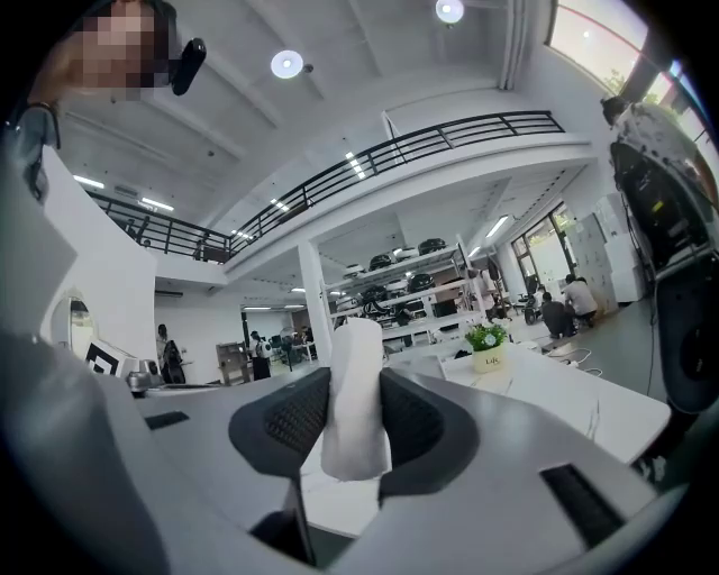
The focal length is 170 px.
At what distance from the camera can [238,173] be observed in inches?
150.42

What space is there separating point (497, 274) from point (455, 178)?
4.365ft

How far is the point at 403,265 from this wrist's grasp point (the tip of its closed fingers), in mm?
2132

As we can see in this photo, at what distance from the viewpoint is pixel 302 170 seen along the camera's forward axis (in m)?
4.861

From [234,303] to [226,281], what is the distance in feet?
5.201

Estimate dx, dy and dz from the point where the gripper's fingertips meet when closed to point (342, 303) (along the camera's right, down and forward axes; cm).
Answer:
(-20.7, 19.3, 222.4)

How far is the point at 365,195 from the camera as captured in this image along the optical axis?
2.211 metres

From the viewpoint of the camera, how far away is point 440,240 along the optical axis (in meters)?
1.989

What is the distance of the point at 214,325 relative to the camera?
385.5cm

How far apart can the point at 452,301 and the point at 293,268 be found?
3631 mm

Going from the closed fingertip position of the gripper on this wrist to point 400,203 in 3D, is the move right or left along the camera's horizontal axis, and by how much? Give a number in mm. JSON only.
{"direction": "right", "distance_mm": 580}

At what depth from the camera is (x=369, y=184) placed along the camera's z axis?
2122mm

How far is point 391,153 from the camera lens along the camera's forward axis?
2.402 m

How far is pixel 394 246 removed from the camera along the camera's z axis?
13.561ft

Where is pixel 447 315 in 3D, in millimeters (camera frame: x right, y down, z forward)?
(1435, 463, 2503)

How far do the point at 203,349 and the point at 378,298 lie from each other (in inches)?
182.85

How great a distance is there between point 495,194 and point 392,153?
201.3 centimetres

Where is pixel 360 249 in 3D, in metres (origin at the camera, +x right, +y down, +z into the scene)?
(0.058, -0.858, 3.969)

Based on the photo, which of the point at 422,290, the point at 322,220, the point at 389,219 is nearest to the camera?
the point at 422,290

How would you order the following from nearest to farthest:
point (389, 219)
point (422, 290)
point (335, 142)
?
point (422, 290) < point (389, 219) < point (335, 142)

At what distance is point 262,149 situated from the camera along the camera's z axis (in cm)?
353.3

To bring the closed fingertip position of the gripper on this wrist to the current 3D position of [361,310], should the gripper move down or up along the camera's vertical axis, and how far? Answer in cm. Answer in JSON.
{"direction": "down", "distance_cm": 26.6}

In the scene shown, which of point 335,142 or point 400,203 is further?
point 335,142

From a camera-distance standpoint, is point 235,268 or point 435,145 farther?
point 235,268

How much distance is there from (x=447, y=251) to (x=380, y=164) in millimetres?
1755

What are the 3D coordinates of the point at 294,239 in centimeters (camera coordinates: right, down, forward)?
(-102.5, -75.8, 263.8)
